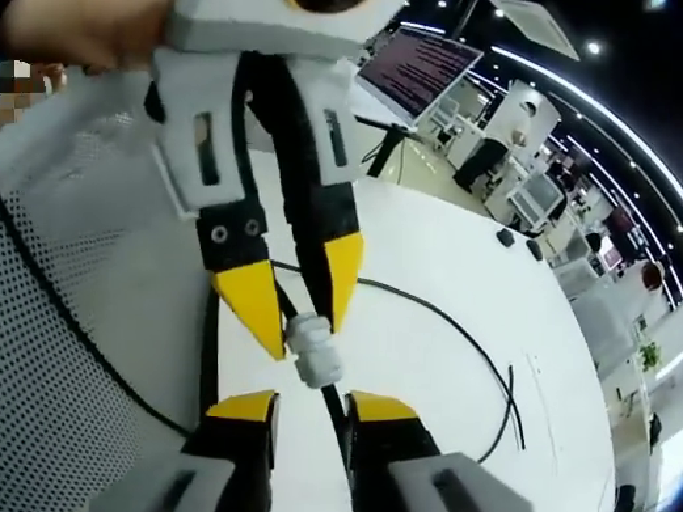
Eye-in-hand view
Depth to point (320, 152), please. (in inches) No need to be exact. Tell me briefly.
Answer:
Estimated at 4 inches.
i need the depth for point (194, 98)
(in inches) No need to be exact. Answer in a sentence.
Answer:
It's roughly 3 inches from the lens.
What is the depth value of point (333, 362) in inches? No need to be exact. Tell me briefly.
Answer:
4 inches or so.
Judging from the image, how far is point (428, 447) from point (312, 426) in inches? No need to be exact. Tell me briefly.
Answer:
About 8 inches.
